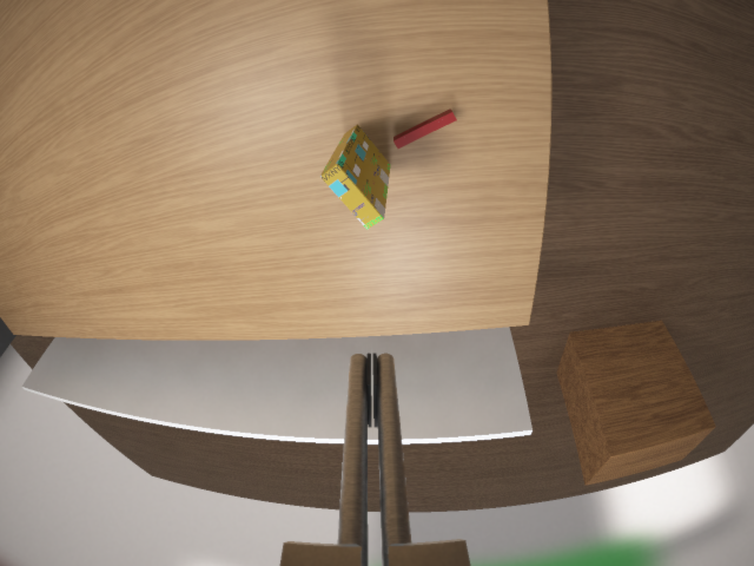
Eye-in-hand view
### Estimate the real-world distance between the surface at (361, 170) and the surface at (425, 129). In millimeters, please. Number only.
112

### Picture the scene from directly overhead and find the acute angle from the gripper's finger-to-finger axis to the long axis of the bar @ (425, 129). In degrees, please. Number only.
31

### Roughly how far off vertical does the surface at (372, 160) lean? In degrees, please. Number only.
0

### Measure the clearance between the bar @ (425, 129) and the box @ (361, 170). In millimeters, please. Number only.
24

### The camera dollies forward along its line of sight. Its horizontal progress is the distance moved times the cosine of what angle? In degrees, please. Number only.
51

